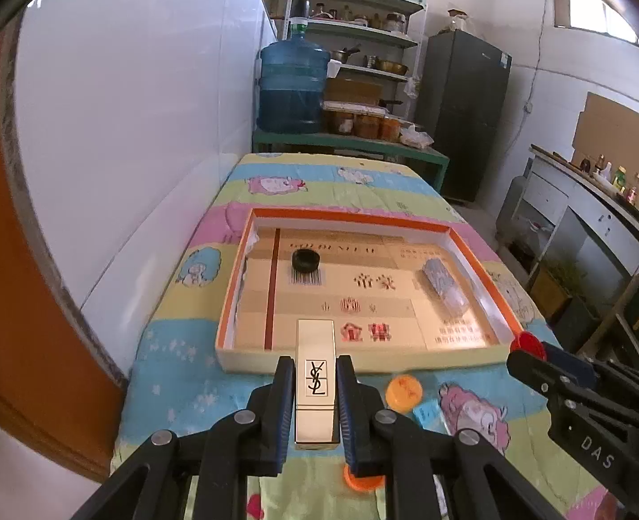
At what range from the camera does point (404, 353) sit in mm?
194

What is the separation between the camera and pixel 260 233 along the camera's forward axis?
0.36 m

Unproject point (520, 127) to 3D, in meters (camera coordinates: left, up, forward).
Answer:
(-1.610, 1.135, 1.587)

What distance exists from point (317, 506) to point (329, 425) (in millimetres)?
92

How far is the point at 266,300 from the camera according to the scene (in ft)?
0.85

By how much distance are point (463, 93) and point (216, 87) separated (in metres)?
1.95

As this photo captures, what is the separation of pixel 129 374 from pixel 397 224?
1.234 ft

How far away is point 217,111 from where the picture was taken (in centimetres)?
44.6

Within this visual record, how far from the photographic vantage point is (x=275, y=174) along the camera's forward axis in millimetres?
576

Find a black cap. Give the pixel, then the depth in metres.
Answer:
(305, 260), 0.294 metres

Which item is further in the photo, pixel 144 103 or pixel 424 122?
pixel 424 122

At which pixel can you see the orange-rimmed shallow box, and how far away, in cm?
[481, 275], 30.8 cm

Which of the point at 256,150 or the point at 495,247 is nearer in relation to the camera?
the point at 256,150

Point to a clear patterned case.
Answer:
(445, 286)

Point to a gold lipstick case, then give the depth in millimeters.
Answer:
[315,381], 103 millimeters

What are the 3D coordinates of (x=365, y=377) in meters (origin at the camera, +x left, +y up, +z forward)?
(-0.038, -0.094, 0.206)

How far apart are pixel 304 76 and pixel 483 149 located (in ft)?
5.70

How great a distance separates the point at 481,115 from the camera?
65.67 inches

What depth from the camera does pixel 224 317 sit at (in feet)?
0.67

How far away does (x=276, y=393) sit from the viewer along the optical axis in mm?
80

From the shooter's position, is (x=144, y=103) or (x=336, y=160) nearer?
(x=144, y=103)
